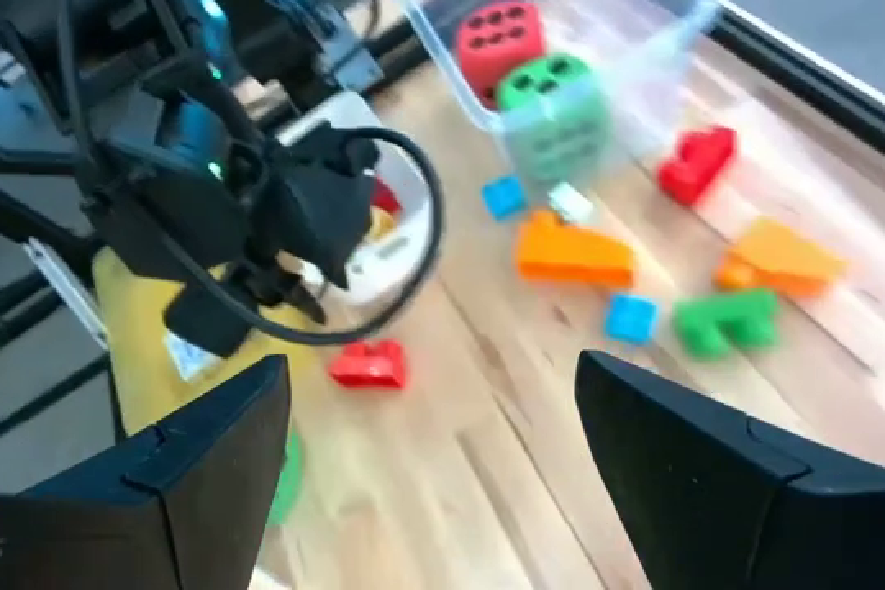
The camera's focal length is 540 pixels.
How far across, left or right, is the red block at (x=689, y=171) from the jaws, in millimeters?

right by 232 mm

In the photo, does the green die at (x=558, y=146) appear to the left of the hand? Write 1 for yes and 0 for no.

0

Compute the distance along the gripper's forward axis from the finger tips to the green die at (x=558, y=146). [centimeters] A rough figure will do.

34 cm

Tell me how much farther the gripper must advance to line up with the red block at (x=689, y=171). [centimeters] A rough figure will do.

35 cm

